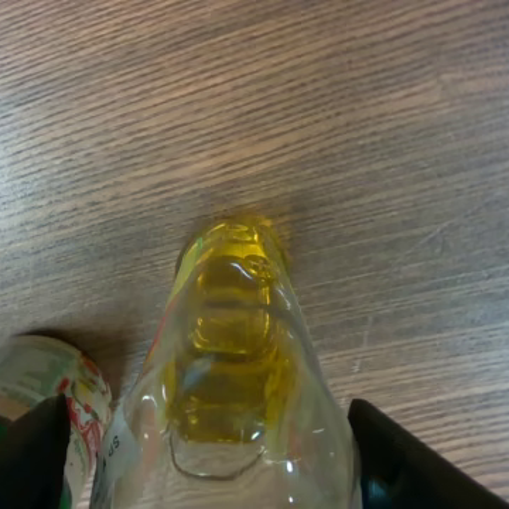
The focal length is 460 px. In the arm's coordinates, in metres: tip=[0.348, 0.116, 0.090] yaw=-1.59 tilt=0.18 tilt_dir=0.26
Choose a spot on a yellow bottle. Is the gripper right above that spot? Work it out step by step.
Yellow bottle: at (228, 436)
Where the gripper would land: (205, 422)
Gap right in the image ≈ 0.005 m
Gap up in the image ≈ 0.009 m (measured in the arm's xy plane; from this camera angle, the point appears below the landing spot)
Image right, in the arm's axes = (cos(yaw), sin(yaw)) = (cos(-1.59), sin(-1.59)) = (-0.019, -1.000)
Image up, in the arm's axes = (-sin(yaw), cos(yaw)) = (1.000, -0.019)
Move = gap right * image right + gap up * image up = 0.005 * (-0.019, -1.000) + 0.009 * (1.000, -0.019) = (0.009, -0.005) m
Target = tip + move = (0.348, 0.116) + (0.009, -0.005) = (0.357, 0.111) m
Distance to move = sqrt(0.009^2 + (-0.005)^2) = 0.010 m
Lined up (within 0.02 m)? 0.010 < 0.02, so yes
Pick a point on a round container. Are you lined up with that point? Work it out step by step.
Round container: at (36, 368)
Where the gripper would land: (205, 422)
Gap right in the image ≈ -0.069 m
Gap up in the image ≈ -0.030 m (measured in the arm's xy plane; from this camera angle, the point appears above the landing spot)
Image right, in the arm's axes = (cos(yaw), sin(yaw)) = (cos(-1.59), sin(-1.59)) = (-0.019, -1.000)
Image up, in the arm's axes = (-sin(yaw), cos(yaw)) = (1.000, -0.019)
Move = gap right * image right + gap up * image up = -0.069 * (-0.019, -1.000) + (-0.030) * (1.000, -0.019) = (-0.029, 0.070) m
Target = tip + move = (0.348, 0.116) + (-0.029, 0.070) = (0.319, 0.186) m
Distance to move = sqrt((-0.029)^2 + 0.070^2) = 0.076 m
Lined up (within 0.02 m)? 0.076 >= 0.02, so no
